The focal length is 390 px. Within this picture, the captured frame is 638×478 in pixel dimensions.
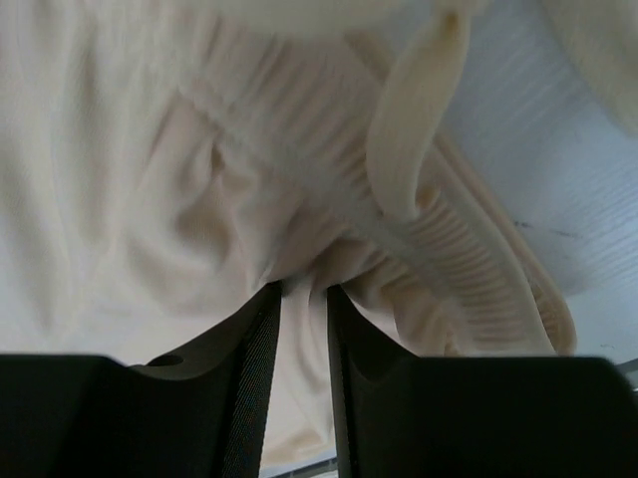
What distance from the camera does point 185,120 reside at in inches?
3.78

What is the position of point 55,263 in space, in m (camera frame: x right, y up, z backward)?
(-0.095, -0.007, -0.139)

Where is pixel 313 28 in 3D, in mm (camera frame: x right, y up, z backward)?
(-1, 44, -79)

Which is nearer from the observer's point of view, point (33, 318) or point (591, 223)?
point (591, 223)

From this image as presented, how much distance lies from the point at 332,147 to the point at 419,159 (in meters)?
0.02

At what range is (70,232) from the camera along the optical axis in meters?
0.13

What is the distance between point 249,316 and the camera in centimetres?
10.6

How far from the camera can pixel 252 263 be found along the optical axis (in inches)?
5.16

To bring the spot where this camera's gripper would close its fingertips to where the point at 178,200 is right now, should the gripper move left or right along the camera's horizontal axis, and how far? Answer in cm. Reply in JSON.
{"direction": "left", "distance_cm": 3.4}

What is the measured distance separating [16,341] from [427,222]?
0.18 m

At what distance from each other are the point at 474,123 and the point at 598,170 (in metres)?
0.04

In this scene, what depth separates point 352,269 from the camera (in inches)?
5.17

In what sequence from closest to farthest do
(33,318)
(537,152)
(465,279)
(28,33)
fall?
(28,33) < (537,152) < (465,279) < (33,318)

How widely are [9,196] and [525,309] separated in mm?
168

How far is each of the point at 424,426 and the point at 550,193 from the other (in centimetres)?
10.4

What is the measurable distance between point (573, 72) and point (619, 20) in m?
0.01

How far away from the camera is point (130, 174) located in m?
0.11

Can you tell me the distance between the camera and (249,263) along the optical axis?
132 mm

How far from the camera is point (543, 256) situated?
0.14m

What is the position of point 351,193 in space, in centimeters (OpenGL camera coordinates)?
(0.9, 1.4, -11.0)

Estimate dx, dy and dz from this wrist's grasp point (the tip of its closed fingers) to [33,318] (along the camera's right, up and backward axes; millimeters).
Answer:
(-113, -14, -11)

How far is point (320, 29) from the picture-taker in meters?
0.08

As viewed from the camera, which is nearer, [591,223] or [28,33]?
[28,33]

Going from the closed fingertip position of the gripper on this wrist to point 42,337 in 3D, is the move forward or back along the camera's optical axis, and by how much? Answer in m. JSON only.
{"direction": "forward", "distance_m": 0.021}

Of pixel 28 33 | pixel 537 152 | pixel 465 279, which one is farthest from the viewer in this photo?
pixel 465 279

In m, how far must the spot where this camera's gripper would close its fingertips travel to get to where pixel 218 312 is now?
0.04
